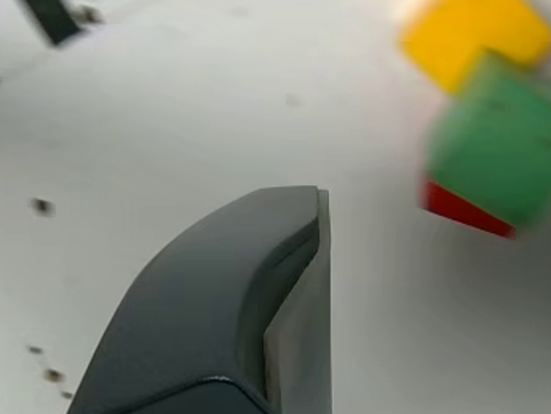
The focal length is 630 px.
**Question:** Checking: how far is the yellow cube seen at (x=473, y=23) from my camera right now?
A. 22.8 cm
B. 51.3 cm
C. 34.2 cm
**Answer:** A

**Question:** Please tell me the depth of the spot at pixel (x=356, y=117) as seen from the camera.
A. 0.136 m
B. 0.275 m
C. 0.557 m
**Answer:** B

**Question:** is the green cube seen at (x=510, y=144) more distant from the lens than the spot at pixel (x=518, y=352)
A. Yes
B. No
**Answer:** B

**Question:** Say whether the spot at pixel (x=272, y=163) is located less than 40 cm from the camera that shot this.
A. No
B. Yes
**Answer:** B

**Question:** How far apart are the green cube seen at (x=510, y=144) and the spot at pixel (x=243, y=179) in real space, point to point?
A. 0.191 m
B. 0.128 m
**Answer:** B

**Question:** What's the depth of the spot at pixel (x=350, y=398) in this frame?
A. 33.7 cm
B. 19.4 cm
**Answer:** A

